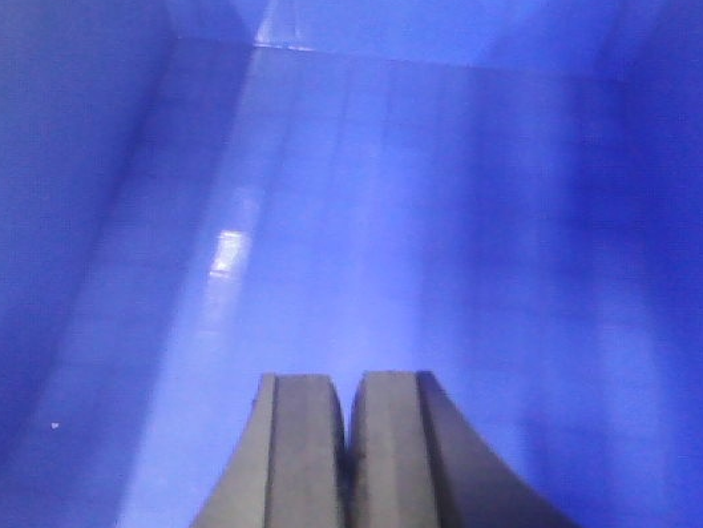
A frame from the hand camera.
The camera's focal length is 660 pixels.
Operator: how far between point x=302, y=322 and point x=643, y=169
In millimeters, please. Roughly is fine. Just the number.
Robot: 226
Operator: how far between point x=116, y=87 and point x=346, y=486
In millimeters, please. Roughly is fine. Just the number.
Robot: 345
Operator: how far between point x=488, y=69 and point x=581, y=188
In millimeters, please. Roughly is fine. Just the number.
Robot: 108
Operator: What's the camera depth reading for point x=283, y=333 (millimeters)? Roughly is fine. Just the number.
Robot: 351
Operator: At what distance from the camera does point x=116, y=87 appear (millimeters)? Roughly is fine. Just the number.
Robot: 376
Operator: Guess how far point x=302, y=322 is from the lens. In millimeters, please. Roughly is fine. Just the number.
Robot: 355
